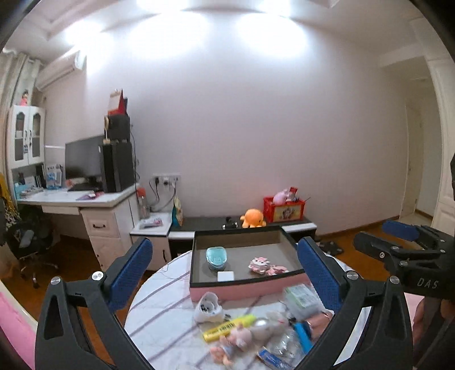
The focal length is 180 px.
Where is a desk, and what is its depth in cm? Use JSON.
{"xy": [85, 199], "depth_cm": 95.3}
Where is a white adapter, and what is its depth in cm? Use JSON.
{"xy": [225, 275], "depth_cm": 36.9}
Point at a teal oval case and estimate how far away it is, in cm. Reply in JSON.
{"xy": [215, 257], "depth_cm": 42.3}
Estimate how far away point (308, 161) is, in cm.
153.6
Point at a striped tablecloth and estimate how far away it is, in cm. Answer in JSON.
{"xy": [170, 313], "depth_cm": 27.2}
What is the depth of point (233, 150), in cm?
145.3
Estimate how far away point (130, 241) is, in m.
1.14
